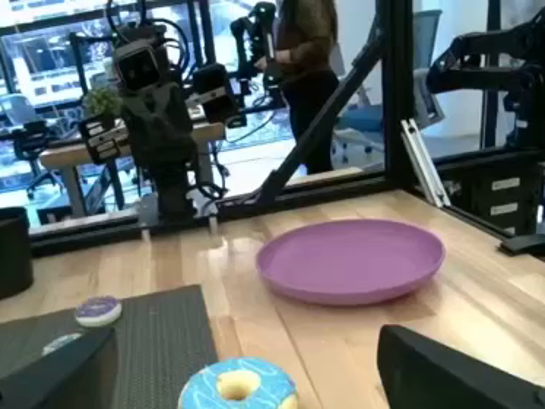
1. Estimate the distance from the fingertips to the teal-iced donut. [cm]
20.9 cm
